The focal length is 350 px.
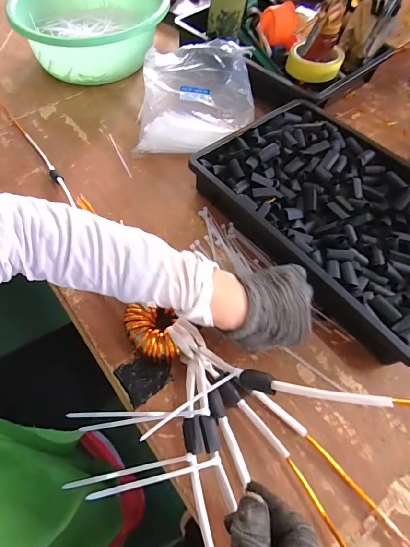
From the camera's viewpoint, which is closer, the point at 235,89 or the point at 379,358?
the point at 379,358

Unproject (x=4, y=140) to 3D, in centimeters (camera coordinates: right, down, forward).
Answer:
(-36.9, -24.4, 55.1)

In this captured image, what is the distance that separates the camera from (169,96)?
1.930ft

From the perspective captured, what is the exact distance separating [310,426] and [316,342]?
0.094 m

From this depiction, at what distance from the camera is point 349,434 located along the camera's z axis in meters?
0.416

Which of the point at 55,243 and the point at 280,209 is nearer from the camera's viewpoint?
the point at 55,243

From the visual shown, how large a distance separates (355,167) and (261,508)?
456 mm

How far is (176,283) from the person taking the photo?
0.316 meters

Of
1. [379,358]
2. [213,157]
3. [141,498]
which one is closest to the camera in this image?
[379,358]

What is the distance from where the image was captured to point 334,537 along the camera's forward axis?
363mm

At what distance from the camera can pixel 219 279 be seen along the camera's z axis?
13.63 inches

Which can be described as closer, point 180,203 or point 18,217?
point 18,217

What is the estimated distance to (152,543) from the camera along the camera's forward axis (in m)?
0.921

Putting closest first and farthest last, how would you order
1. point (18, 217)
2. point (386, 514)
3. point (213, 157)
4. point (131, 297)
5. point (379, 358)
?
1. point (18, 217)
2. point (131, 297)
3. point (386, 514)
4. point (379, 358)
5. point (213, 157)

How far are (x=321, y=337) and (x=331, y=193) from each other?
198 mm

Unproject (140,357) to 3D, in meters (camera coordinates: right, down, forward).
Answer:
(-0.082, 0.095, 0.410)

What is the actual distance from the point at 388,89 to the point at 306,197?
405 mm

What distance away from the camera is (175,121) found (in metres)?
0.588

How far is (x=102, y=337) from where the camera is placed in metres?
0.415

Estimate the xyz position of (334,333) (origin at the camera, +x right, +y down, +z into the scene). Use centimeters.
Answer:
(14.6, 6.7, 46.7)

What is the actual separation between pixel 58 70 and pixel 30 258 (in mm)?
526

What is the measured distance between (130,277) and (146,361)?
143 mm

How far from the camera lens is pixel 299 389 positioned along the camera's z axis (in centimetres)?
31.7
